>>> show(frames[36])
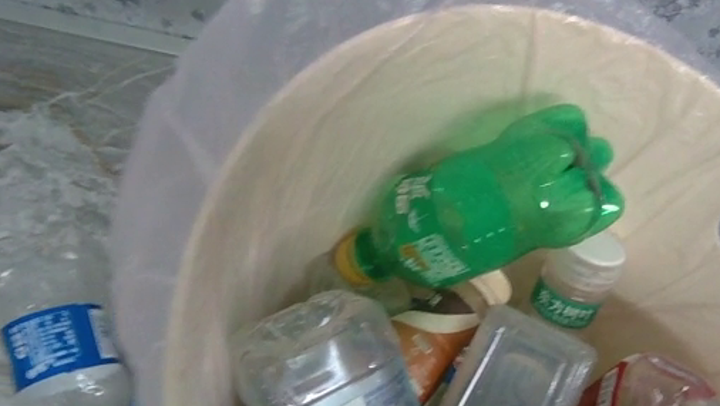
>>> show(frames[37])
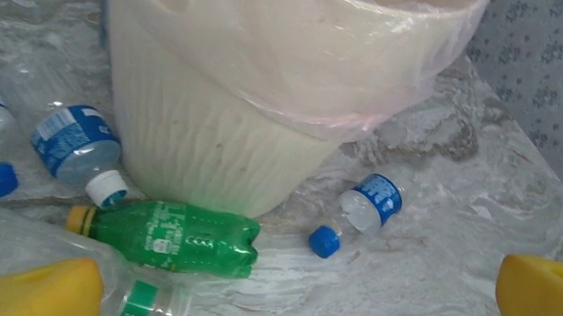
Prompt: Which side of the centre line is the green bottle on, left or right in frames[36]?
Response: right

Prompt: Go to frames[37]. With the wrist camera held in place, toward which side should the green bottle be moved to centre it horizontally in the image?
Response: right

